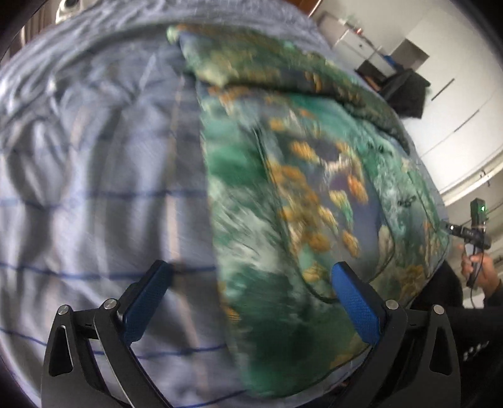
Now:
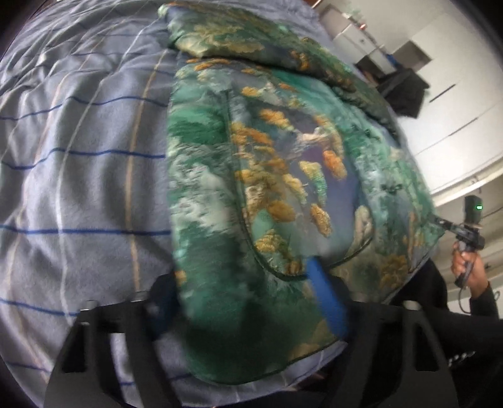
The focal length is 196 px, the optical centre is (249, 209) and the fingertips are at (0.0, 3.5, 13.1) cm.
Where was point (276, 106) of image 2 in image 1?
[303, 138]
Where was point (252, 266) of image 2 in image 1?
[302, 296]
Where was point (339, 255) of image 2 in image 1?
[369, 274]
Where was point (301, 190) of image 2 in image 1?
[333, 220]
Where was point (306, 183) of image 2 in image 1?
[336, 212]
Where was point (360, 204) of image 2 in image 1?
[381, 224]
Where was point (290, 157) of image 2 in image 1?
[320, 189]
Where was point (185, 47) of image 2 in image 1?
[206, 77]
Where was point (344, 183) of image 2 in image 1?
[367, 207]
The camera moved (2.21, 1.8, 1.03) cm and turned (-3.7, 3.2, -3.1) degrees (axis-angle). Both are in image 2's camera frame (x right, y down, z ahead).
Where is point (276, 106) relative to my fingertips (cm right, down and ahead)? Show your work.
Same point in image 1: (303, 138)
Lens distortion: large, but it mostly cancels out here
With the camera's turn undone = (303, 138) rotated by (3.7, -3.2, 3.1) degrees = (297, 127)
Disparity in x = 297 - 276 = 21 px
Pixels from centre = 297 - 249 = 48 px
Depth = (focal length * move right - pixels from centre * move ahead) / disparity = (196 * 2.21 - 48 * 1.03) / 21 = (433.16 - 49.44) / 21 = 383.72 / 21 = 18.3 cm
Right of the camera ≈ 2.8 cm
Down from the camera ≈ -10.7 cm
Offset = (right, down, depth) - fingertips = (2.8, -10.7, 18.3) - (0.0, 3.5, 13.1) = (2.8, -14.2, 5.2) cm
If I closed now, would that point be between the fingertips? no
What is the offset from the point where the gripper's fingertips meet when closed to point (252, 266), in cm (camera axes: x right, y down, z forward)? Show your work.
Same point in image 1: (302, 296)
Lens distortion: too large to triangulate
Depth ≈ 11.3 cm
Right of the camera = (x - centre x) * depth / focal length = (252 - 249) * 11.3 / 196 = 0.2 cm
Down from the camera = (y - centre y) * depth / focal length = (266 - 209) * 11.3 / 196 = 3.3 cm
Offset = (right, down, depth) - fingertips = (0.2, 3.3, 11.3) - (0.0, 3.5, 13.1) = (0.2, -0.2, -1.8) cm
If I closed now, would that point be between the fingertips? yes
